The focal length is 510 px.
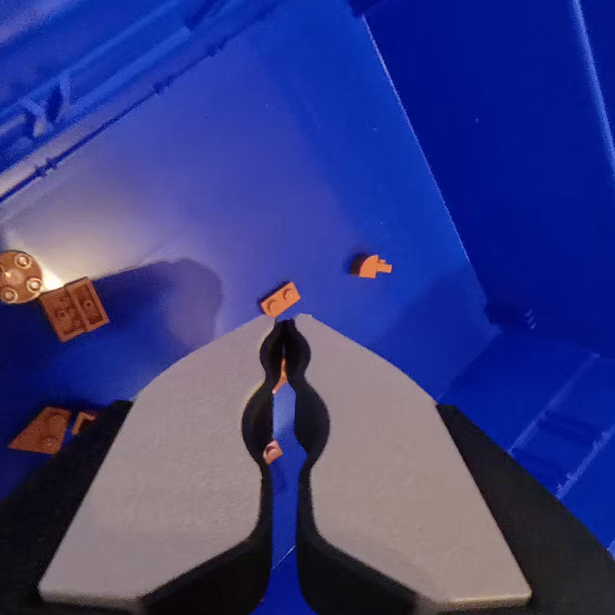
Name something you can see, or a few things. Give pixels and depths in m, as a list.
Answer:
- square plate (73, 308): 0.167 m
- two-stud plate (280, 298): 0.204 m
- round plate (13, 276): 0.156 m

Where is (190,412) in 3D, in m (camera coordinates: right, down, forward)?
(-0.021, 0.019, 0.091)

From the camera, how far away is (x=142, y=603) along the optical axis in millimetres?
59

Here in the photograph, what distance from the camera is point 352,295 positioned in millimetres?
226

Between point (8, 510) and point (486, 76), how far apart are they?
0.636 ft

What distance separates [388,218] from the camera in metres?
0.229

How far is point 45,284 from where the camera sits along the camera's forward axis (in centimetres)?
16.4

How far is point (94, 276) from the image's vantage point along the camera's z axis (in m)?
0.171

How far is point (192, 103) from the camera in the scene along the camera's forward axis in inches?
7.11

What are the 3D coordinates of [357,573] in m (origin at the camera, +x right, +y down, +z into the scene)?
(0.006, 0.035, 0.064)

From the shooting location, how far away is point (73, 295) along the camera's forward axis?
6.48 inches

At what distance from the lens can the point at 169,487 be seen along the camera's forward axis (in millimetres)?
75
